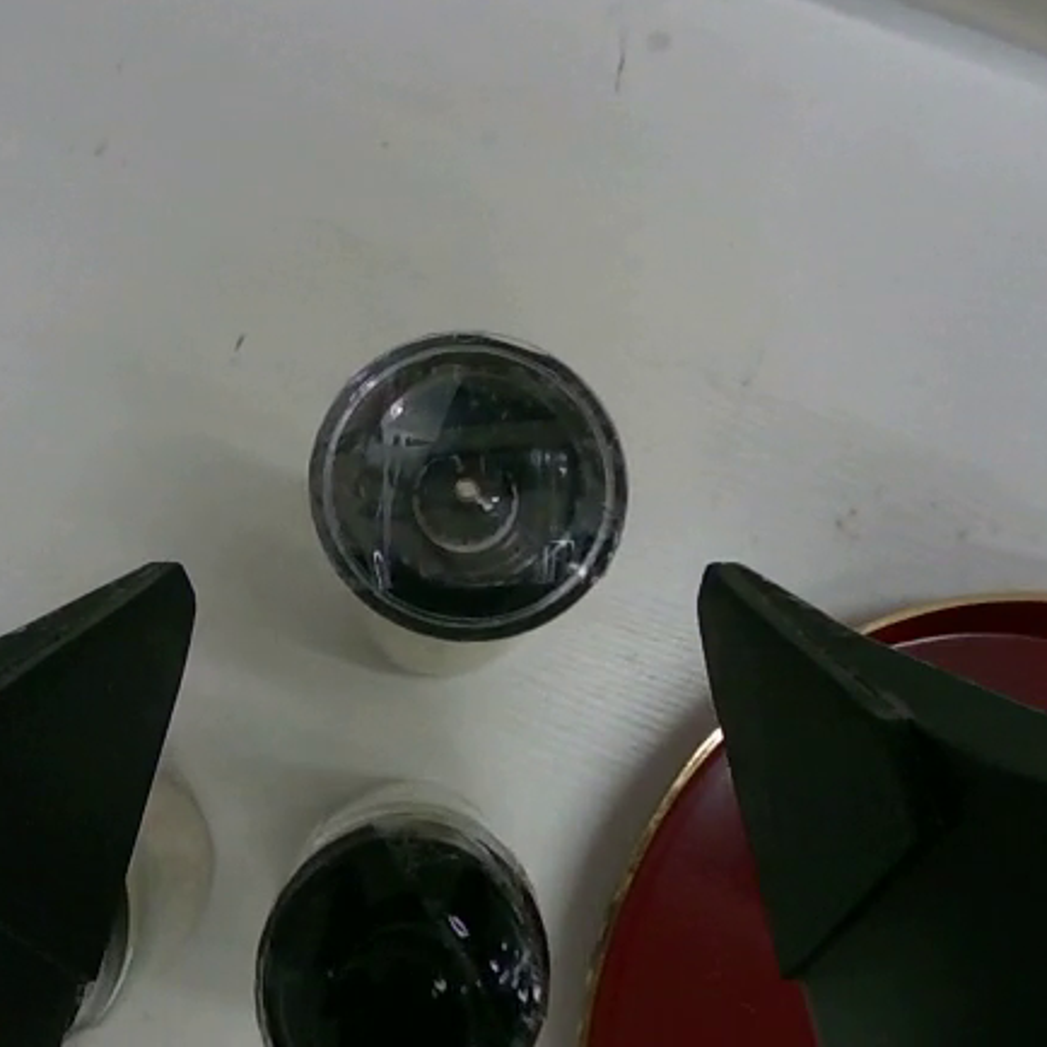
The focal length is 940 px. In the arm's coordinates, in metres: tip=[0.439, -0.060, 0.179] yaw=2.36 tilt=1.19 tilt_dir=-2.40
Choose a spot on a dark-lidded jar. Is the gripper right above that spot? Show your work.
Dark-lidded jar: at (406, 939)
Spot straight below the gripper: (428, 618)
Error right in the picture ≈ -0.002 m
Error up in the picture ≈ -0.057 m
Picture right, in the arm's axes = (cos(yaw), sin(yaw)) = (cos(2.36), sin(2.36)) = (-0.710, 0.704)
Picture up, in the arm's axes = (-sin(yaw), cos(yaw)) = (-0.704, -0.710)
Move = error right * picture right + error up * picture up = -0.002 * (-0.710, 0.704) + (-0.057) * (-0.704, -0.710) = (0.042, 0.039) m
Target = tip + move = (0.439, -0.060) + (0.042, 0.039) = (0.481, -0.021) m
Length of the move = sqrt(0.042^2 + 0.039^2) = 0.057 m
Lined up (within 0.02 m)? 0.057 >= 0.02, so no
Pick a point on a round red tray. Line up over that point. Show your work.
Round red tray: at (686, 973)
Spot straight below the gripper: (428, 618)
Error right in the picture ≈ 0.088 m
Error up in the picture ≈ -0.086 m
Picture right, in the arm's axes = (cos(yaw), sin(yaw)) = (cos(2.36), sin(2.36)) = (-0.710, 0.704)
Picture up, in the arm's axes = (-sin(yaw), cos(yaw)) = (-0.704, -0.710)
Move = error right * picture right + error up * picture up = 0.088 * (-0.710, 0.704) + (-0.086) * (-0.704, -0.710) = (-0.002, 0.123) m
Target = tip + move = (0.439, -0.060) + (-0.002, 0.123) = (0.437, 0.063) m
Length of the move = sqrt((-0.002)^2 + 0.123^2) = 0.123 m
Lined up to begin with (within 0.02 m)? 0.123 >= 0.02, so no
